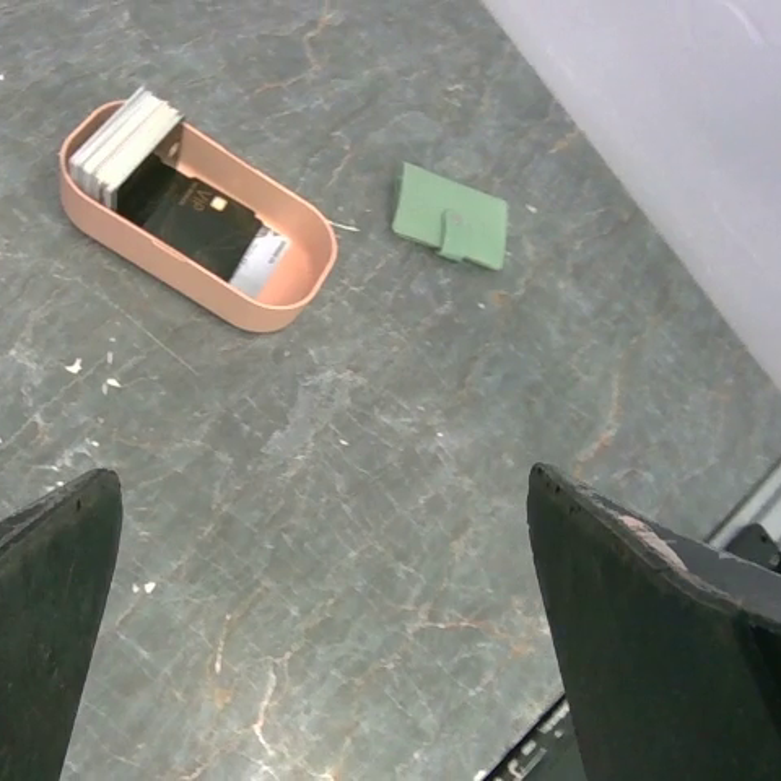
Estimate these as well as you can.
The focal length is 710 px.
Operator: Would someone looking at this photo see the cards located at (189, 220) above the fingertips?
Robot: yes
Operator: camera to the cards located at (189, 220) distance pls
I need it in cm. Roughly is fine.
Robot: 50 centimeters
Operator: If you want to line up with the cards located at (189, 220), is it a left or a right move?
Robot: left
